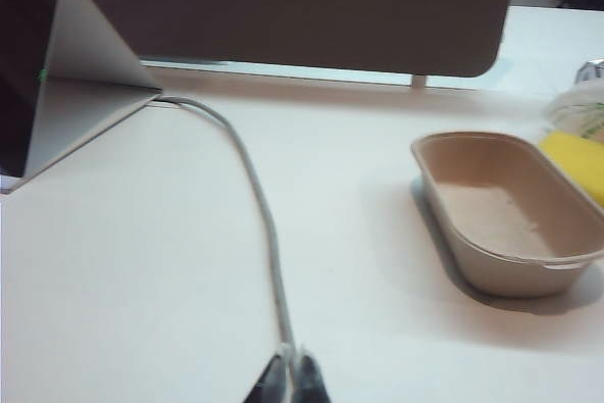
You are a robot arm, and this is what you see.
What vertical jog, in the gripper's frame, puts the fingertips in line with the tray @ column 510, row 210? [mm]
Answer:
The gripper's vertical error to the tray @ column 510, row 210, expressed in its own frame, is 109 millimetres down.
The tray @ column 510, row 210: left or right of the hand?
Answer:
From what I can see, right.
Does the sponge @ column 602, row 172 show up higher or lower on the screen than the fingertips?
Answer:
In the camera image, the sponge @ column 602, row 172 appears higher than the fingertips.
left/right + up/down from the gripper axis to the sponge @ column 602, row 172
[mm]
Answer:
It's 258 millimetres to the right and 82 millimetres down.
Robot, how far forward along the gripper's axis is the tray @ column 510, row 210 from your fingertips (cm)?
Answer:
28.7 centimetres from the fingertips.
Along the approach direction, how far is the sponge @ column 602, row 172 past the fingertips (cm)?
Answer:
30.9 centimetres forward.
